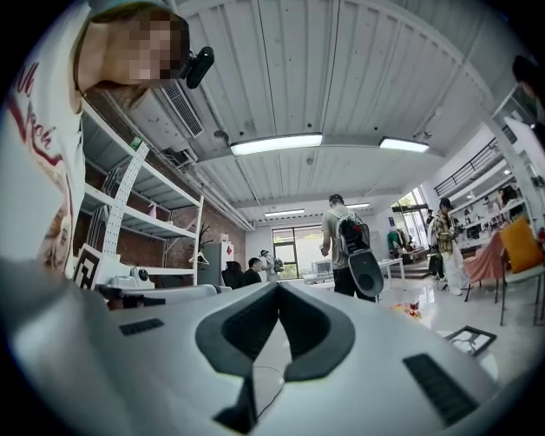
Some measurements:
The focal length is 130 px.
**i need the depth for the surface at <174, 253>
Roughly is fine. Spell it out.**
Six feet.

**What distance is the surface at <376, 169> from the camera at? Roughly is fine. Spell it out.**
Nine feet.

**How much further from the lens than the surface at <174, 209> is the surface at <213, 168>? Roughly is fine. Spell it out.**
Two feet.

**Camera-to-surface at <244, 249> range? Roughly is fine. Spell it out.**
Seventeen feet.

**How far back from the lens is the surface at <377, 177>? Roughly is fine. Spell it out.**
Ten feet.

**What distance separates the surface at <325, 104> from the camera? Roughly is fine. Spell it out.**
Five feet.

